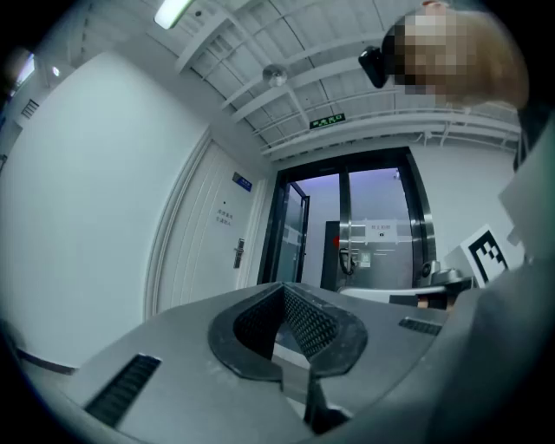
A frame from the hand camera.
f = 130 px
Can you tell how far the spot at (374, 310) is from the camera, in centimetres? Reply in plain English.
From the viewpoint of this photo, the spot at (374, 310) is 5 cm away.
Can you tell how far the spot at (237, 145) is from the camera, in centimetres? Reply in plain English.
From the viewpoint of this photo, the spot at (237, 145) is 140 cm away.
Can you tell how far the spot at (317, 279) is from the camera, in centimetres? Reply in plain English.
From the viewpoint of this photo, the spot at (317, 279) is 358 cm away.
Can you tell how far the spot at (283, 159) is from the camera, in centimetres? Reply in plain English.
From the viewpoint of this photo, the spot at (283, 159) is 219 cm away.
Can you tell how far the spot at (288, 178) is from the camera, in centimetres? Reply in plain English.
From the viewpoint of this photo, the spot at (288, 178) is 212 cm away.
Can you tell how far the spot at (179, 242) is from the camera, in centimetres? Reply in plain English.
From the viewpoint of this photo, the spot at (179, 242) is 91 cm away.
